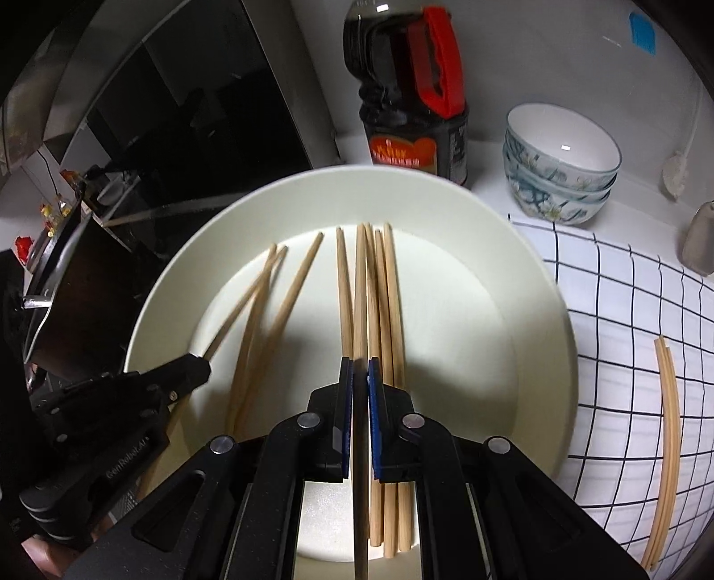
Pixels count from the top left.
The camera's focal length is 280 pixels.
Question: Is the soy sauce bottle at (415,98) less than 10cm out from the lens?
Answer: No.

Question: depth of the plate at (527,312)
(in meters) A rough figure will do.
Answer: 0.14m.

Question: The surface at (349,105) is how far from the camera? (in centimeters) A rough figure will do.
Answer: 28cm.

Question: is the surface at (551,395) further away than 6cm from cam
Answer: Yes.

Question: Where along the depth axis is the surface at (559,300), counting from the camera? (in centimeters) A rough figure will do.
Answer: 11cm.

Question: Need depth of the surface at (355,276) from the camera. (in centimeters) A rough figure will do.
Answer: 20cm.

